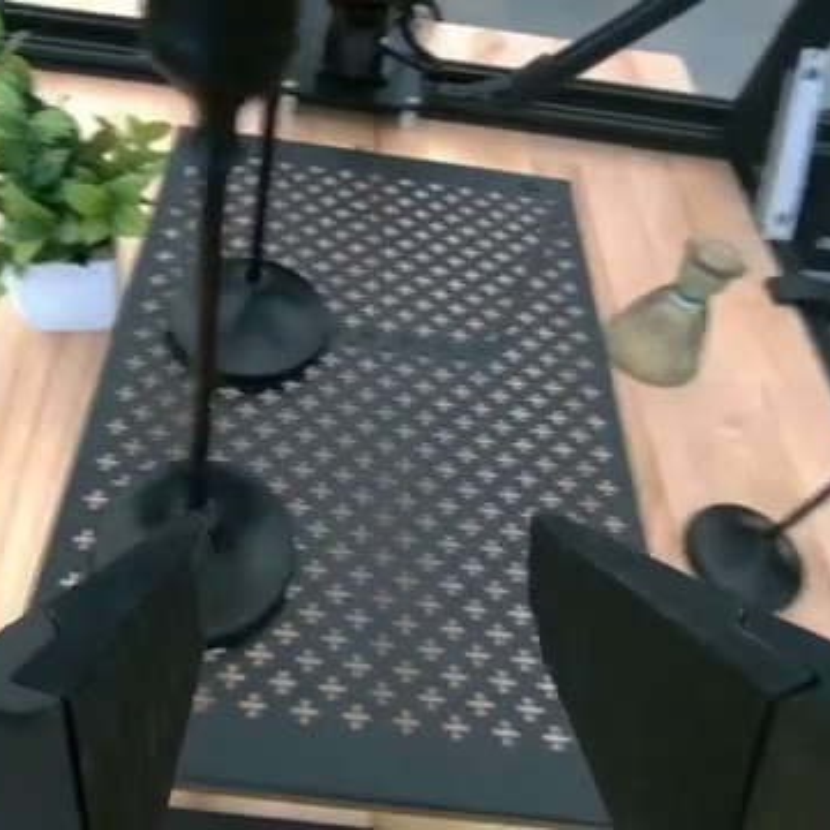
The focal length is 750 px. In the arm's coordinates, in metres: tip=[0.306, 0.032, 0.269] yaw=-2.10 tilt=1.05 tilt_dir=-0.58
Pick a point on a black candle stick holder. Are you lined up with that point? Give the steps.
Black candle stick holder: at (743, 552)
Going straight down, the gripper lands at: (302, 799)
Error right in the picture ≈ 0.269 m
Error up in the picture ≈ 0.166 m
Picture right, in the arm's axes = (cos(yaw), sin(yaw)) = (cos(-2.10), sin(-2.10)) = (-0.505, -0.863)
Picture up, in the arm's axes = (-sin(yaw), cos(yaw)) = (0.863, -0.505)
Move = error right × picture right + error up × picture up = 0.269 × (-0.505, -0.863) + 0.166 × (0.863, -0.505) = (0.007, -0.316) m
Goal = tip + move = (0.306, 0.032) + (0.007, -0.316) = (0.313, -0.284) m
Distance to move = √(0.007² + (-0.316)²) = 0.316 m
Lined up (within 0.02 m)? 0.316 ≥ 0.02, so no
